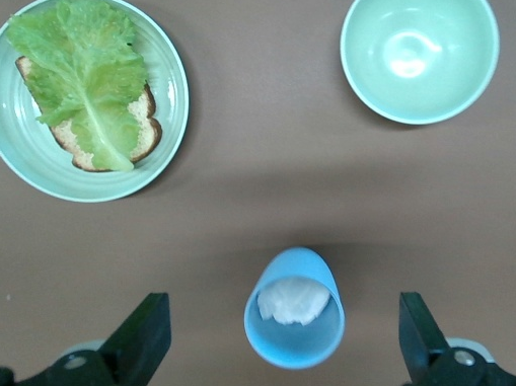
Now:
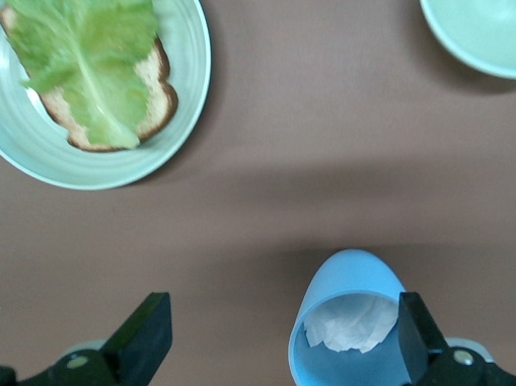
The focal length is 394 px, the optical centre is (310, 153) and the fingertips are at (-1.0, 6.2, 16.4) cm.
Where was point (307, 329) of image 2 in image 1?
[260, 307]
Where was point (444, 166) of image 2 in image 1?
[368, 183]
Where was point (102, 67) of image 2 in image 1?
[103, 107]
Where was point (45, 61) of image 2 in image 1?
[56, 101]
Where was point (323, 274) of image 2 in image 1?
[273, 266]
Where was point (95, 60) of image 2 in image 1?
[97, 102]
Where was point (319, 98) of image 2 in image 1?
[273, 131]
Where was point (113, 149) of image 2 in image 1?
[109, 170]
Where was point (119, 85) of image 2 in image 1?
[116, 121]
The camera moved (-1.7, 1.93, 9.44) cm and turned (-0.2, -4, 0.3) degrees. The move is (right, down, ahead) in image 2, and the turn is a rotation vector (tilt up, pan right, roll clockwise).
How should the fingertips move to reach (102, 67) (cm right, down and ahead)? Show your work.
Match in image 1: (103, 107)
Lens distortion: small
With the camera's turn undone = (103, 107) rotated by (0.2, 4, -0.3) degrees = (137, 108)
Parallax in y = 108 - 67 = 41 px
Pixels from centre = 108 - 153 = -45 px
Depth = (focal length · move down - pixels from centre · move ahead) / parallax = (394 · 1.93 - (-45) · 9.44) / 41 = (760.42 - (-424.8)) / 41 = 1185.22 / 41 = 28.9 cm
Right of the camera = (x - centre x) · depth / focal length = (102 - 310) · 28.9 / 394 = -15.3 cm
Down from the camera = (y - centre y) · depth / focal length = (67 - 153) · 28.9 / 394 = -6.3 cm
From the fingertips = (right, down, depth) - fingertips = (-15.3, -6.3, 28.9) - (-1.0, 6.2, 16.4) = (-14.3, -12.5, 12.5) cm
If I closed now, would that point be between the fingertips? no
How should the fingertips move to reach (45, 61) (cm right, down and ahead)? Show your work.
Match in image 1: (56, 101)
Lens distortion: small
With the camera's turn undone = (56, 101) rotated by (0.2, 4, -0.3) degrees = (93, 103)
Parallax in x = 93 - 45 = 48 px
Pixels from centre = 93 - 310 = -217 px
Depth = (focal length · move right - pixels from centre · move ahead) / parallax = (394 · (-1.7) - (-217) · 9.44) / 48 = (-669.8 - (-2048.48)) / 48 = 1378.68 / 48 = 28.7 cm
Right of the camera ≈ -19.5 cm
Down from the camera ≈ -6.8 cm
From the fingertips = (right, down, depth) - fingertips = (-19.5, -6.8, 28.7) - (-1.0, 6.2, 16.4) = (-18.5, -13.0, 12.3) cm
If I closed now, would that point be between the fingertips? no
